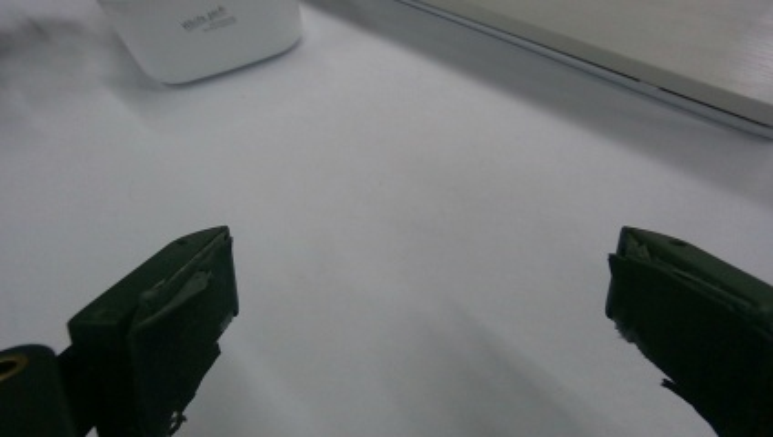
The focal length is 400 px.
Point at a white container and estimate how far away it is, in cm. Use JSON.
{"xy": [205, 31], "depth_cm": 22.2}
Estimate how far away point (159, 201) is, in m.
0.190
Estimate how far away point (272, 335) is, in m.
0.145
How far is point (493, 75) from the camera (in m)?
0.230
